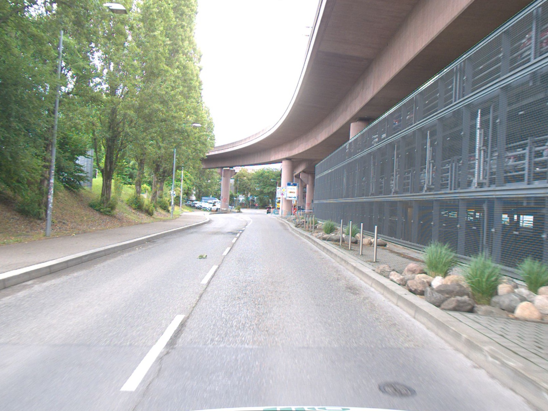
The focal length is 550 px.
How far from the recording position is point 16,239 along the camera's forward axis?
18988 mm

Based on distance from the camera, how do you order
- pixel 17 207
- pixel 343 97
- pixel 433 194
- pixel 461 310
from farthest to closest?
1. pixel 343 97
2. pixel 17 207
3. pixel 433 194
4. pixel 461 310

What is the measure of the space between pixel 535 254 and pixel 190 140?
36.4 metres

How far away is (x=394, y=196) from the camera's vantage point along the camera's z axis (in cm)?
2474

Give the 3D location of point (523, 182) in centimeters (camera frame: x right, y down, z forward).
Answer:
(566, -50, 1251)

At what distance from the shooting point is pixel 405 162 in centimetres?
2319

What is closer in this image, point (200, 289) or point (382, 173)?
point (200, 289)

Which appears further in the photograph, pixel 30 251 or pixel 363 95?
pixel 363 95

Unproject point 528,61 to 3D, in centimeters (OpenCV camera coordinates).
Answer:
(572, -309, 1238)

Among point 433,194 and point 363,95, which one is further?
point 363,95

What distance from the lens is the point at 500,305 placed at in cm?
840

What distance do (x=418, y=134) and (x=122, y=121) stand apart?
20.7 m

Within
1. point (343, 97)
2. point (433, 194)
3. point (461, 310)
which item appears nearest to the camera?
point (461, 310)

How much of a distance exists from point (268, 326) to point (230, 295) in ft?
7.97

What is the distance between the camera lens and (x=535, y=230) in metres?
11.8

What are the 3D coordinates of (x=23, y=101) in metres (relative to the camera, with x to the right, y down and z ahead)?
(-8.76, -3.46, 19.42)

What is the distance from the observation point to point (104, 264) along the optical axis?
13.7 meters

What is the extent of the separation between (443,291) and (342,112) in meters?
41.6

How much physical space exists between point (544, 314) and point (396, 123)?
682 inches

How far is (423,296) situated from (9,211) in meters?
19.7

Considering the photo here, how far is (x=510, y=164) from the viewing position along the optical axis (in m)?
13.5

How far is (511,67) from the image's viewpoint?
1325 centimetres

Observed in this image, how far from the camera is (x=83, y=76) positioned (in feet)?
77.7
